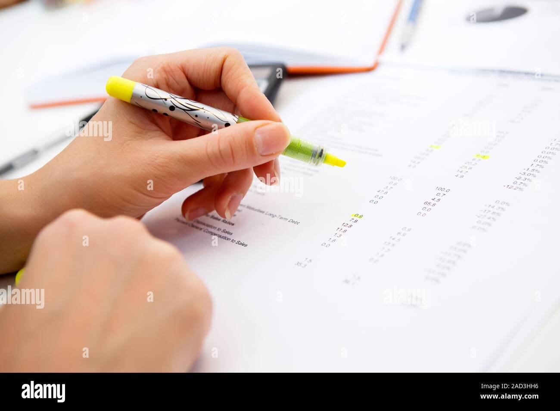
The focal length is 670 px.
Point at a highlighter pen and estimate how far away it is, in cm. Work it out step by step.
Pixel: (206, 117)
Edges: (107, 82), (345, 163)
Span in the image = sqrt((345 - 107)^2 + (163 - 82)^2) = 251 px
Actual span ≈ 12.5 cm
Distance = focal length * actual span / span in the image = 670 * 12.5 / 251 = 33.4 cm
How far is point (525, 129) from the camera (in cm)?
36.6
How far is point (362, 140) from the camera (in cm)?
39.2
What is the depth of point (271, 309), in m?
0.289
